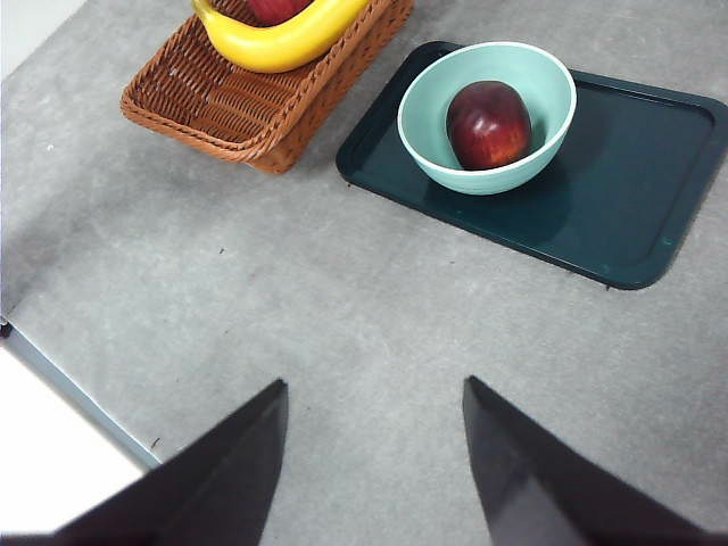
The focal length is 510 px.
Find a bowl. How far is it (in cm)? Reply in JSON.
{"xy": [529, 68], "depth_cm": 37.2}
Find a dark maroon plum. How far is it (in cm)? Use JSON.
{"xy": [489, 124], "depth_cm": 34.7}
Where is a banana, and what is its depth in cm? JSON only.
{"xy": [281, 48], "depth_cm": 47.0}
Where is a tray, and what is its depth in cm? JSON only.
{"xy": [607, 213], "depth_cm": 35.1}
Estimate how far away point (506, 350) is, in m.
0.331
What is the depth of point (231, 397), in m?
0.369
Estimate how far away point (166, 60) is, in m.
0.486
